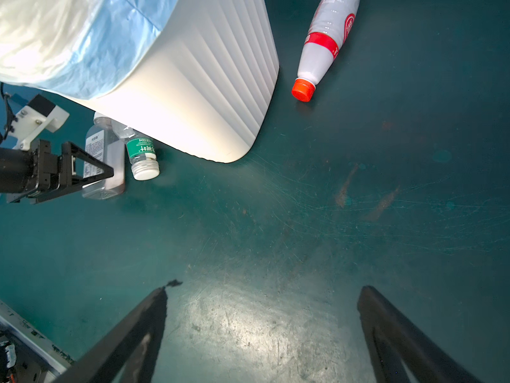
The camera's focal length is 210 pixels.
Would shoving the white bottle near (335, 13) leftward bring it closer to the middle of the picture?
yes
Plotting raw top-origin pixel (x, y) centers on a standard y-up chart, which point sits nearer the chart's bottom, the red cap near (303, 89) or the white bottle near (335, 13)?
the white bottle
